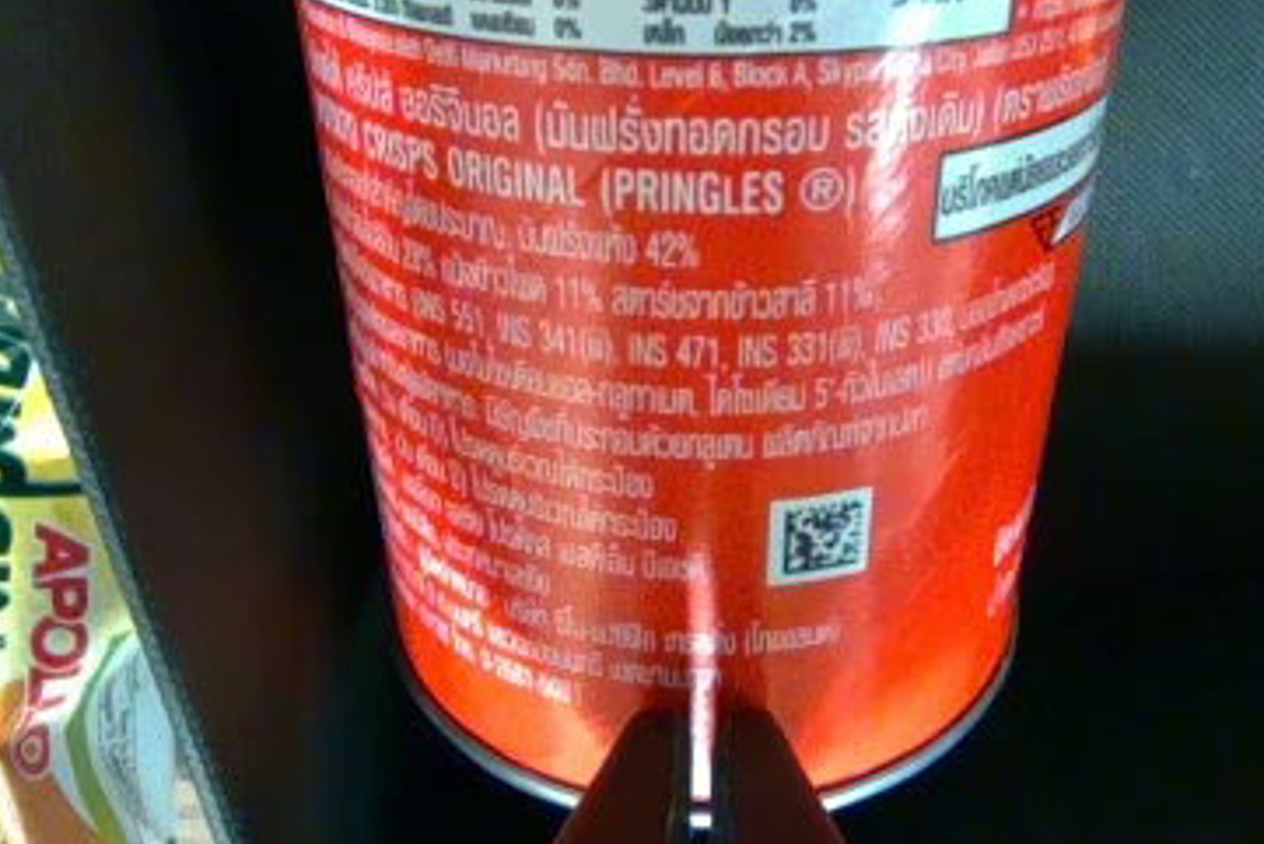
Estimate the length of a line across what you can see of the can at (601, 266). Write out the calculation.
True span ≈ 6.1 cm
Opposite edges: (341, 266), (1076, 266)
Span in pixels = 1076 − 341 = 735 px
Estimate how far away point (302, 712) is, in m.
0.111
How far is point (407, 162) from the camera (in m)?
0.082
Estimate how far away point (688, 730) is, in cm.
9.5
